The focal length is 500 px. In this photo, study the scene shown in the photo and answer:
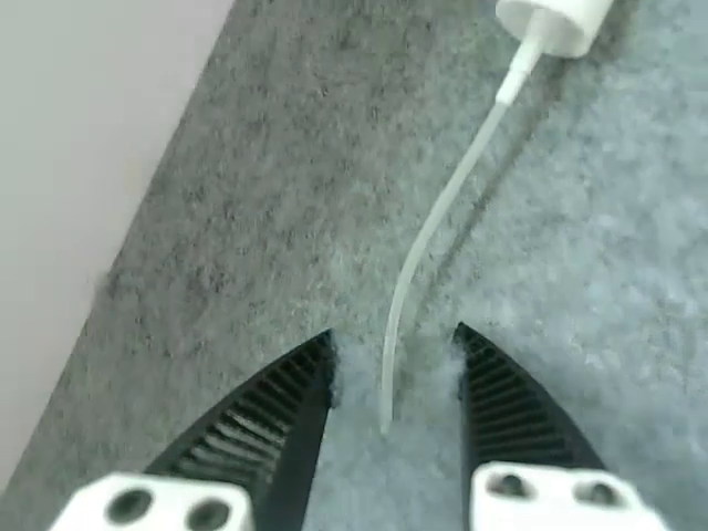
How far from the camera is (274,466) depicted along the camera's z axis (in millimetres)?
86

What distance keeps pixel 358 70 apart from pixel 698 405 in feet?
0.415

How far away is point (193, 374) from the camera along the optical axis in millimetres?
191

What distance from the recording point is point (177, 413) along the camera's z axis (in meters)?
0.194

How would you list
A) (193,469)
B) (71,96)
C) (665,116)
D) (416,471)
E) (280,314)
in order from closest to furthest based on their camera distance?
1. (193,469)
2. (665,116)
3. (416,471)
4. (280,314)
5. (71,96)

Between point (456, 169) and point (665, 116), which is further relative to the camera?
point (456, 169)

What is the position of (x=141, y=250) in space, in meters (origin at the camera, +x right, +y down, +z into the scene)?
(-0.094, -0.007, 0.222)

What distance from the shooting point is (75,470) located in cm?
23.4

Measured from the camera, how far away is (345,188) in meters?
0.157

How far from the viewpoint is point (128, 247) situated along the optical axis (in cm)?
22.9

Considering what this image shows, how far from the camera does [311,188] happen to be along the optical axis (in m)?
0.165

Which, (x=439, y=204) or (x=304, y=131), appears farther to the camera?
(x=304, y=131)

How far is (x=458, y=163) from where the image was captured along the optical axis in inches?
5.30

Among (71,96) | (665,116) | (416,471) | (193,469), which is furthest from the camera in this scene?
(71,96)

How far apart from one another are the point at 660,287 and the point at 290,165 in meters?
0.116

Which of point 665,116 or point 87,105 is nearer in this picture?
point 665,116

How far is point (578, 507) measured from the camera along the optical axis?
0.064 metres

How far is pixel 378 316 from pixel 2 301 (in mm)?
178

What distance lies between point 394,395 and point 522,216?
0.059 metres

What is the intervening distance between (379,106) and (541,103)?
0.049 meters

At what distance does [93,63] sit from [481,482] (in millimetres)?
194

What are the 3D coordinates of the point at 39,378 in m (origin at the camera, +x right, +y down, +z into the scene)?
(-0.160, 0.058, 0.254)

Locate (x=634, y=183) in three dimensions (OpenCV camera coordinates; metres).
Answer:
(0.061, -0.018, 0.109)
